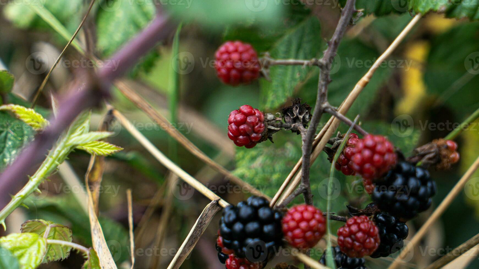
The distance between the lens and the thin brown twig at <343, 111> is 15.6 centimetres.
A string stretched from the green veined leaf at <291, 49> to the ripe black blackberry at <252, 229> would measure 9.5 centimetres.
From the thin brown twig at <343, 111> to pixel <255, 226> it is 5.4 centimetres.
